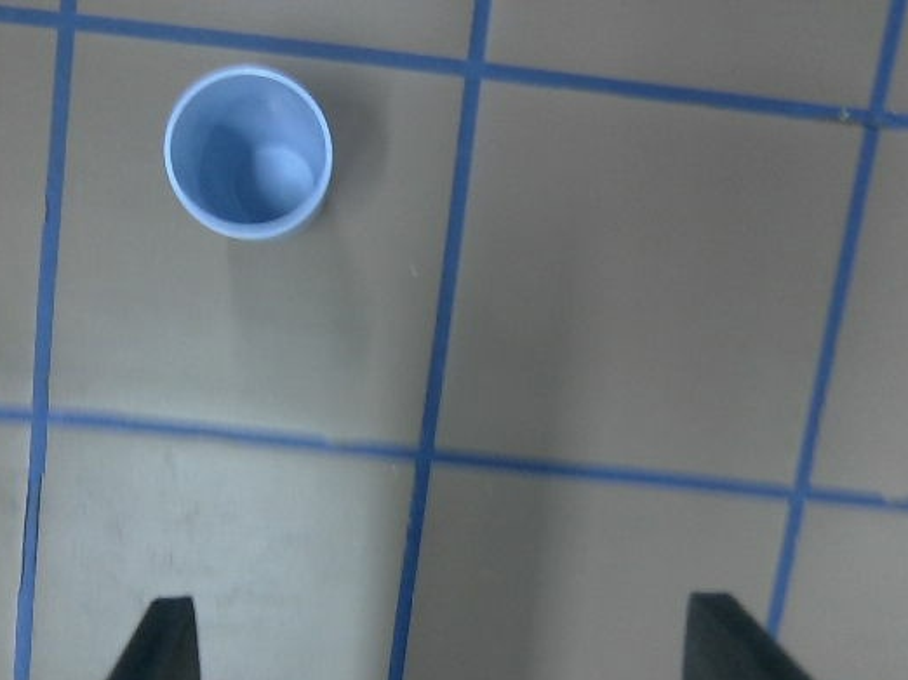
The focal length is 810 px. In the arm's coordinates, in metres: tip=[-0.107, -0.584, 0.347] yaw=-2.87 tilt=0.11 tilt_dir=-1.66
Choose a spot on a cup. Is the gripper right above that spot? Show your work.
Cup: at (249, 140)
Going straight down, the gripper lands at: (391, 420)
Offset right in the picture ≈ -0.080 m
Offset up in the picture ≈ 0.168 m
Picture right, in the arm's axes = (cos(yaw), sin(yaw)) = (cos(-2.87), sin(-2.87)) = (-0.963, -0.268)
Picture up, in the arm's axes = (-sin(yaw), cos(yaw)) = (0.268, -0.963)
Move = offset right × picture right + offset up × picture up = -0.080 × (-0.963, -0.268) + 0.168 × (0.268, -0.963) = (0.122, -0.140) m
New position = tip + move = (-0.107, -0.584) + (0.122, -0.140) = (0.015, -0.724) m
Distance to move = √(0.122² + (-0.140)²) = 0.186 m
Lined up (within 0.02 m)? 0.186 ≥ 0.02, so no
